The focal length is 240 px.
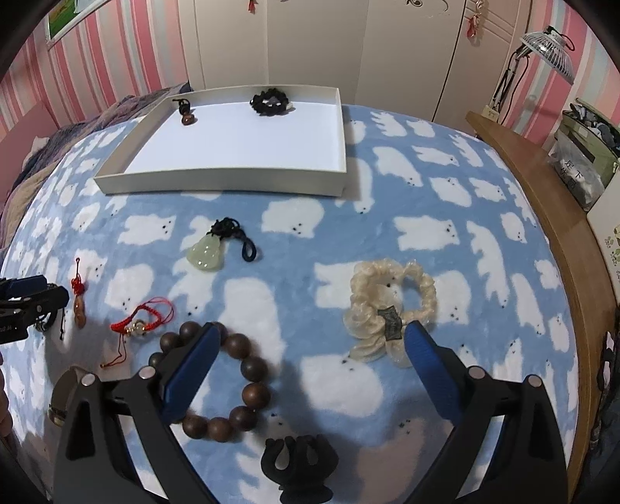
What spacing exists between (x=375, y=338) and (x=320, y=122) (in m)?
0.31

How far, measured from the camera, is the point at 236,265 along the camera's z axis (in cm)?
19.8

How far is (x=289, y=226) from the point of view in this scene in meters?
0.22

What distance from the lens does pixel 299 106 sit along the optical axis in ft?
1.14

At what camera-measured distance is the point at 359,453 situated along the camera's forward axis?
4.91 inches

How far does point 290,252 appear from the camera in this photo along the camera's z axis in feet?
0.68

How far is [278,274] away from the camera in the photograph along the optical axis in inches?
7.73

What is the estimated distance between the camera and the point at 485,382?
0.06 metres

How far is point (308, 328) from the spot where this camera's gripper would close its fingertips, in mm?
49

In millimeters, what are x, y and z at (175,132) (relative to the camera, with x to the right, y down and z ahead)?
(-221, -201, 307)

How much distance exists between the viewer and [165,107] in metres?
0.33

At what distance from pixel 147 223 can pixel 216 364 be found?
0.17 m

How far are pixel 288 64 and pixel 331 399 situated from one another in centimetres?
113.4

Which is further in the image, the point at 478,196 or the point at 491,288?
the point at 478,196

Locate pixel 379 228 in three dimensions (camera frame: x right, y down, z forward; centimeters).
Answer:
(6.8, -2.5, 22.5)

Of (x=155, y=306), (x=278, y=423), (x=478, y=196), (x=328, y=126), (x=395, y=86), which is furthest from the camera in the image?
(x=395, y=86)

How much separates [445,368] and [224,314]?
158mm

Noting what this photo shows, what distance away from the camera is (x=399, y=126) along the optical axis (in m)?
0.33

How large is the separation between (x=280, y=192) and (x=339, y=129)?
5.24 inches

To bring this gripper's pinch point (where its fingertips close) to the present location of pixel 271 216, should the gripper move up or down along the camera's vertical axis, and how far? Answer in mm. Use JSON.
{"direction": "up", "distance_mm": 74}

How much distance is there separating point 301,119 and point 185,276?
28.0 cm

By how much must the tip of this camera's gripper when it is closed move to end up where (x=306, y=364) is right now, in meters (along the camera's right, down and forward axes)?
(-0.004, 0.043, 0.031)

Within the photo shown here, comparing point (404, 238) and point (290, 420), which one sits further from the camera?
point (404, 238)

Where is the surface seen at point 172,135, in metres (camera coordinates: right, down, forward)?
(-0.223, -0.193, 0.303)

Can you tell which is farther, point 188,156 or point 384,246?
point 188,156

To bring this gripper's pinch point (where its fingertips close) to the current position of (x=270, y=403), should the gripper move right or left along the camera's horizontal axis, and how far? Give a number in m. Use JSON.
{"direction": "left", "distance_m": 0.029}

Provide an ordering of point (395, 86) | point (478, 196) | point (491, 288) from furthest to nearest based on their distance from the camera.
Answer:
point (395, 86), point (478, 196), point (491, 288)
